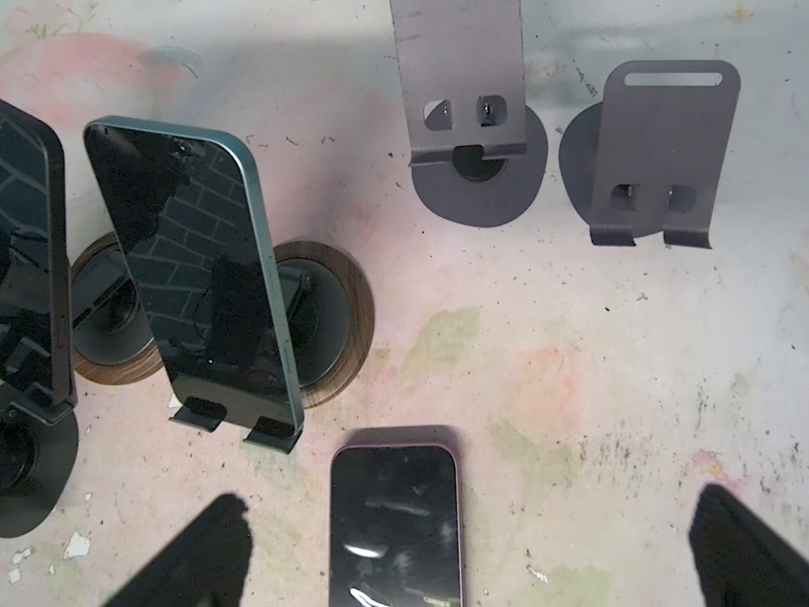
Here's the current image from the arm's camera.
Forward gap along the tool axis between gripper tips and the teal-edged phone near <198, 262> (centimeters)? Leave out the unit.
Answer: 11.7
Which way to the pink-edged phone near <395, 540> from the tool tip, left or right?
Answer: left
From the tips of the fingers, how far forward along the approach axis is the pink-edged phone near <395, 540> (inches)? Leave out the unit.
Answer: 4.1
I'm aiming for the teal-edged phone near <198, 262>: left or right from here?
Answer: left
